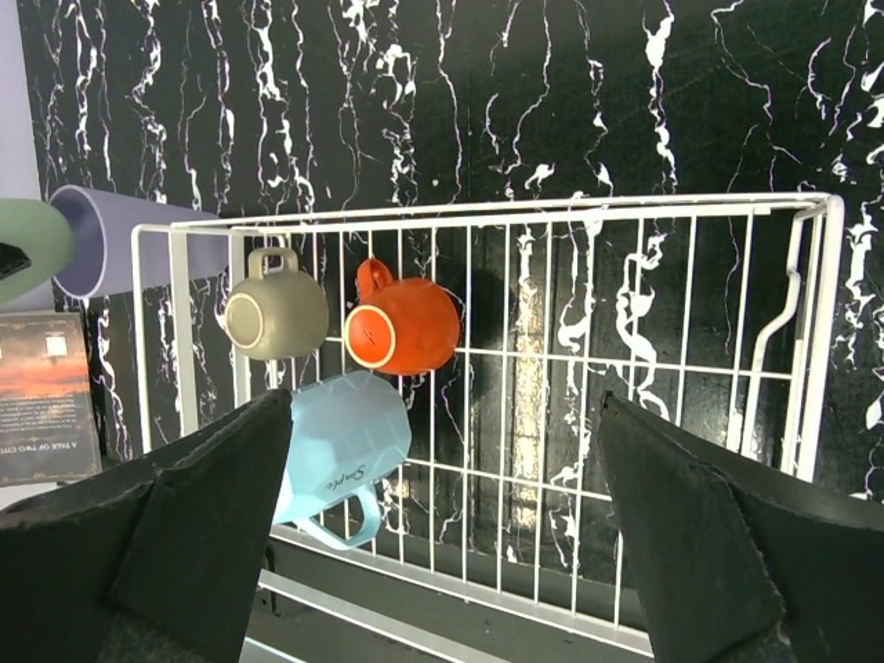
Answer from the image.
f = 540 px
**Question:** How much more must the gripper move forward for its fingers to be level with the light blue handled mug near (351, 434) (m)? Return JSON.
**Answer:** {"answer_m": 0.088}

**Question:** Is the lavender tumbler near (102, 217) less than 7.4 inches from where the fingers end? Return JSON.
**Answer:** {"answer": false}

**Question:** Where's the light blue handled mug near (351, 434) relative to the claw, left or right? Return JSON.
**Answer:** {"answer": "left"}

